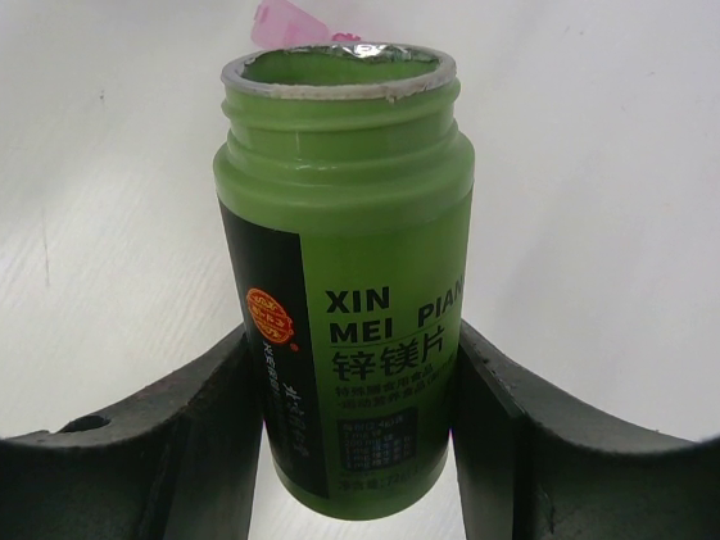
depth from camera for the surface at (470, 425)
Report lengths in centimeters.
~11.2 cm
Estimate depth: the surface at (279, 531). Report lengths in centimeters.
~28.8 cm
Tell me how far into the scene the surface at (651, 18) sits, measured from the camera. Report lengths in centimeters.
~30.4 cm
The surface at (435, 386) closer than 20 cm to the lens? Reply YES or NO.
YES
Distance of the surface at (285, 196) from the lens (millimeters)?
~77 mm
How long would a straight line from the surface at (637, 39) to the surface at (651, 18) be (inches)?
~0.7 in
